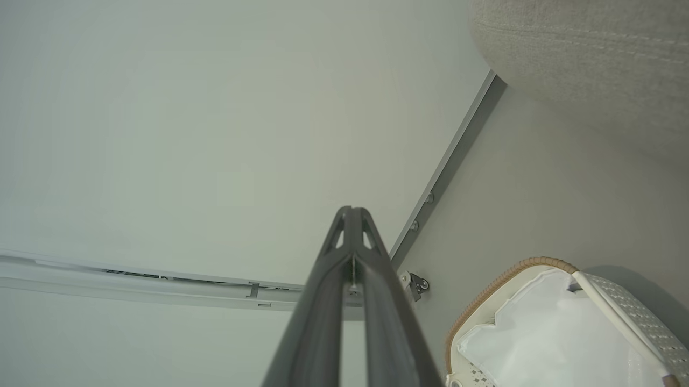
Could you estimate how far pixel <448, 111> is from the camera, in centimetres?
The camera is 63.6 cm from pixel <448, 111>.
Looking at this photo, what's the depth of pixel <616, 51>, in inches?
6.0 in.
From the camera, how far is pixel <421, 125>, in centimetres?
Roughly 64.8 cm from the viewpoint.
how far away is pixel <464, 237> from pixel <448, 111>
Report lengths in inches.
It's about 12.7 in.
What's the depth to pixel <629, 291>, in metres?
It's roughly 0.351 m from the lens.
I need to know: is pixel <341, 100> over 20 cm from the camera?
yes
